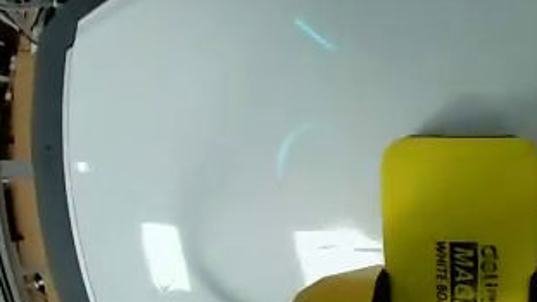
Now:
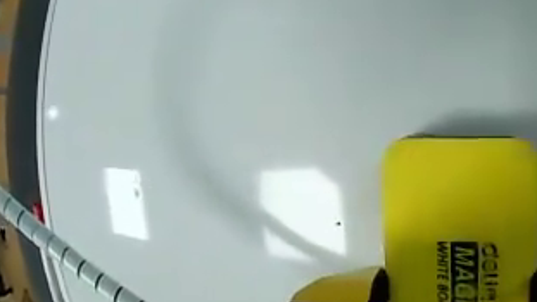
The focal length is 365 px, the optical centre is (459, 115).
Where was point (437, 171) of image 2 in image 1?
moved
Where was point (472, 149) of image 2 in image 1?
moved
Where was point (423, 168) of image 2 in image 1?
moved
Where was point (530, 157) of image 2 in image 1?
moved
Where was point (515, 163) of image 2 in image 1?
moved
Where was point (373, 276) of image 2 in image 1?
on the gripper
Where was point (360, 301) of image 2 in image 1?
on the gripper
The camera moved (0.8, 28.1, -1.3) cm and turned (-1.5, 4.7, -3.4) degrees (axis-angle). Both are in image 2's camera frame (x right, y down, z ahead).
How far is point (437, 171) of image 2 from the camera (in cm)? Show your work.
In image 1: it moved, so can't triangulate
Depth by eye ≈ 10.8 cm
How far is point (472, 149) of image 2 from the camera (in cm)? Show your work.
In image 1: it moved, so can't triangulate
Depth by eye ≈ 10.9 cm
